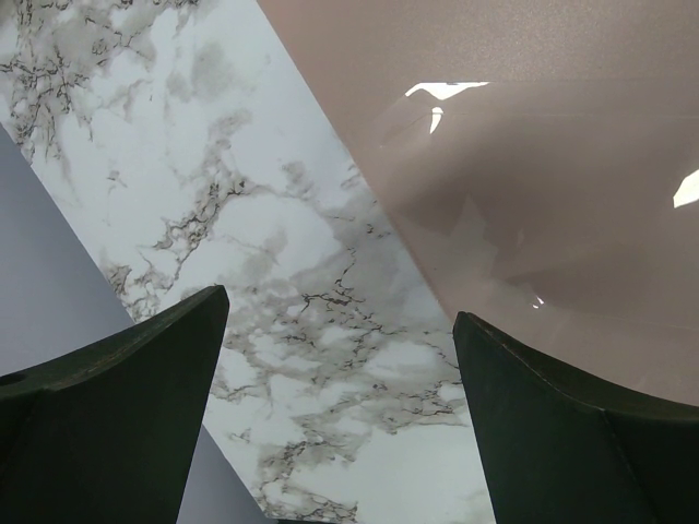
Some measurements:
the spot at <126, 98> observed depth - 0.23 m
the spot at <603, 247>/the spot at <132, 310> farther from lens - The spot at <132, 310>
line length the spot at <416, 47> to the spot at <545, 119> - 0.05 m
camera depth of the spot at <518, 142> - 0.14 m
